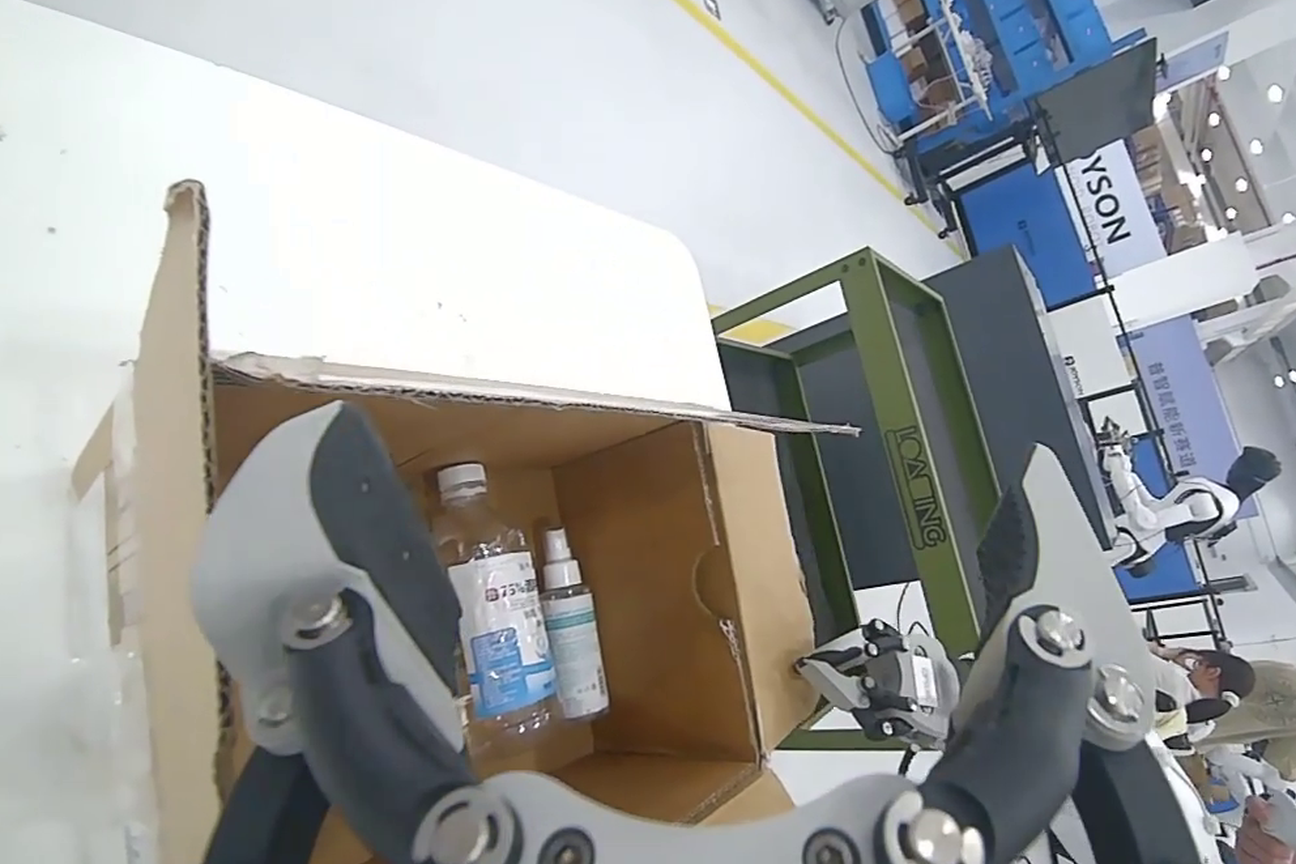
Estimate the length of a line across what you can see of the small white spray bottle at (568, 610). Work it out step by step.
Physical span ≈ 13.7 cm
Opposite edges: (555, 527), (586, 718)
Span in the image = √((586 - 555)² + (718 - 527)²) = 193 px
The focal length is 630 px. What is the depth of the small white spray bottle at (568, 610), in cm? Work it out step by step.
Distance from the camera = focal length · physical span / span in the image = 630 · 13.7 / 193 = 44.7 cm
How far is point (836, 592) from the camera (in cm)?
120.7
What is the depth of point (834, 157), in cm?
353.6
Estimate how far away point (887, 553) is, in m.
1.265
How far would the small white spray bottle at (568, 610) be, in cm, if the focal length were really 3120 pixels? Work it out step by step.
Distance from the camera = focal length · physical span / span in the image = 3120 · 13.7 / 193 = 221.5 cm
